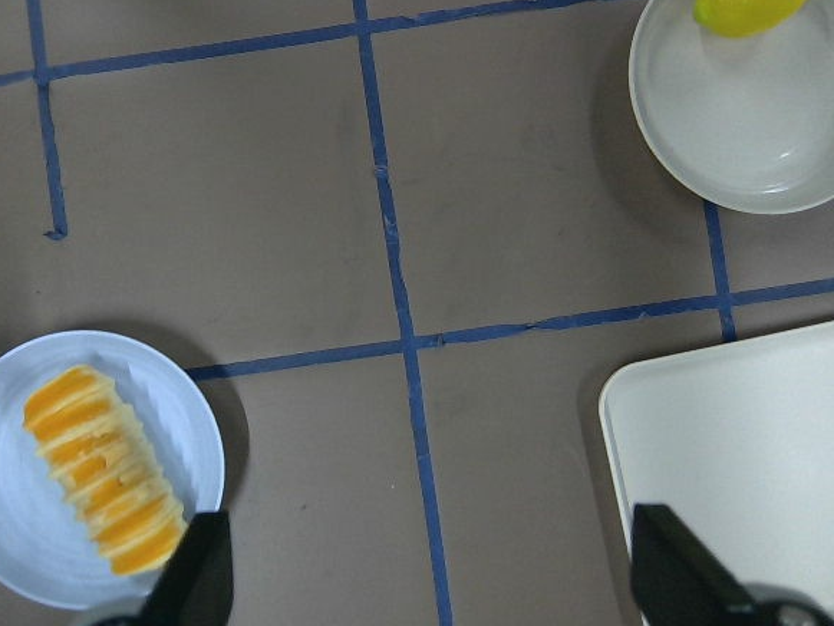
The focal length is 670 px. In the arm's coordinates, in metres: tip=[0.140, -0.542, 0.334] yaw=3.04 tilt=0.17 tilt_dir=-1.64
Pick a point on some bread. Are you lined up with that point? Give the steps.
Bread: at (102, 468)
Spot straight below the gripper: (399, 383)
Gap right in the image ≈ -0.204 m
Gap up in the image ≈ -0.048 m
Image right, in the arm's axes = (cos(yaw), sin(yaw)) = (cos(3.04), sin(3.04)) = (-0.995, 0.101)
Image up, in the arm's axes = (-sin(yaw), cos(yaw)) = (-0.101, -0.995)
Move = gap right × image right + gap up × image up = -0.204 × (-0.995, 0.101) + (-0.048) × (-0.101, -0.995) = (0.208, 0.027) m
New position = tip + move = (0.140, -0.542) + (0.208, 0.027) = (0.348, -0.515) m
Length of the move = √(0.208² + 0.027²) = 0.210 m
Lined up (within 0.02 m)? 0.210 ≥ 0.02, so no
